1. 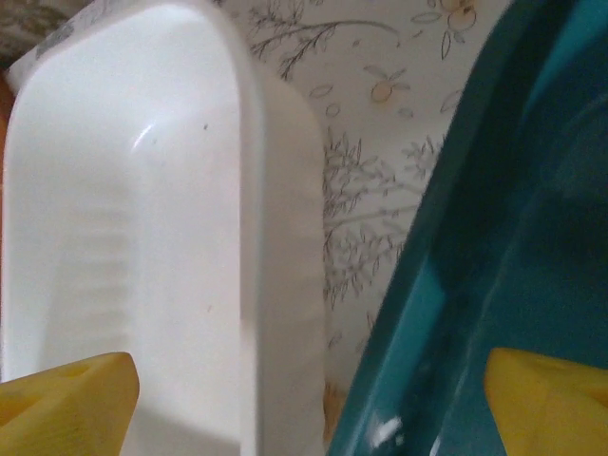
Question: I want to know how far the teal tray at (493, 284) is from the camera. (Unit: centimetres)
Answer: approximately 12.4cm

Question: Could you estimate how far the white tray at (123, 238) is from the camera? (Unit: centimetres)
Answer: approximately 23.5cm

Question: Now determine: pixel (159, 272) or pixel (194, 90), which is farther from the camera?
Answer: pixel (159, 272)

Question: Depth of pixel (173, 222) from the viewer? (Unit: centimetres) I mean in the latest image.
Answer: approximately 21.1cm

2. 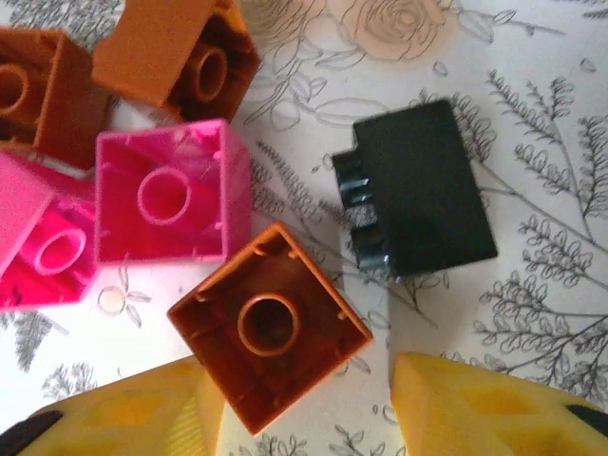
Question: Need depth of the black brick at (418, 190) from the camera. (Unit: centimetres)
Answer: approximately 6.8cm

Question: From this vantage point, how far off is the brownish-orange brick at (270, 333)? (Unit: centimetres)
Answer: approximately 9.4cm

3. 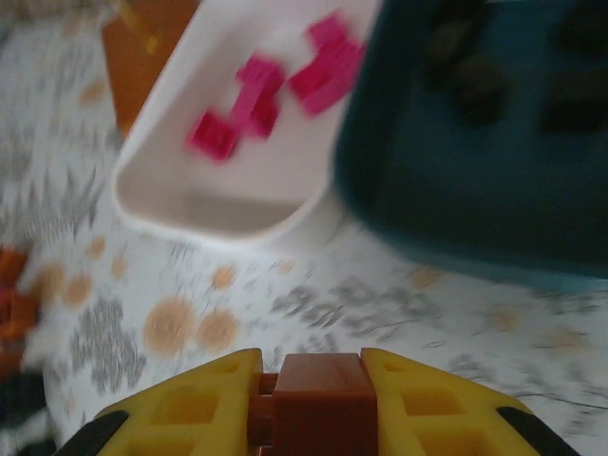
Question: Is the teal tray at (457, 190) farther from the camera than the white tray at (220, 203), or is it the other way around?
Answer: the white tray

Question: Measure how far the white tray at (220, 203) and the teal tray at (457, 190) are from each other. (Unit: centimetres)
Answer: approximately 17.5cm

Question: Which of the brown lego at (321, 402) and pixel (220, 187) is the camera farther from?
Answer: pixel (220, 187)

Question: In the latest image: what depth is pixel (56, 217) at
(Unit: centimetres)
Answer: approximately 36.3cm

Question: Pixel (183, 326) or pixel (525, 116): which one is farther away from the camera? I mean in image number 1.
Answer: pixel (183, 326)

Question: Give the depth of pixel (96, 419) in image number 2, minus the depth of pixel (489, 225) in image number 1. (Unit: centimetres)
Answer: -6.0cm

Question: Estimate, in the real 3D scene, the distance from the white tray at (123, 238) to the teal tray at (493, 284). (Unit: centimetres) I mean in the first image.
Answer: approximately 21.1cm

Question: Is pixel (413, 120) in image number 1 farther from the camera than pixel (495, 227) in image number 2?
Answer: yes

